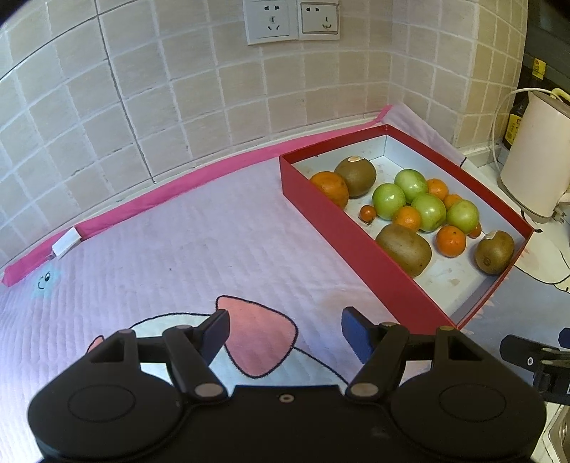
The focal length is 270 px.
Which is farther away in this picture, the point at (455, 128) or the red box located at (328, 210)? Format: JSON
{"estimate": "point at (455, 128)"}
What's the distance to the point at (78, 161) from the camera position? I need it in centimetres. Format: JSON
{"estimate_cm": 31.4}
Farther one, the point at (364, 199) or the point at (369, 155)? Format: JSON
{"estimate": "point at (369, 155)"}
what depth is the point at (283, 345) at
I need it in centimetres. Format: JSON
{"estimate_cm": 25.2}
